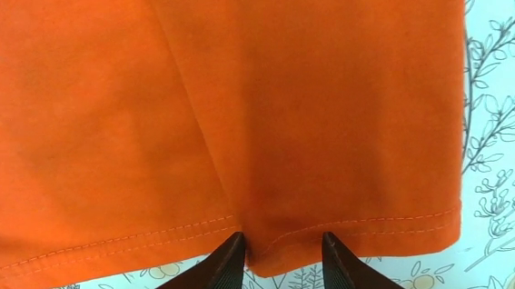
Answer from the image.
Tell me the sideways offset of the orange t-shirt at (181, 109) relative to the end effector. Answer in millimeters.
Answer:
36mm left to line up with the orange t-shirt.
fingertips to the orange t-shirt, forward component along the gripper's axis only? Answer in millimeters.
Answer:
23mm ahead.
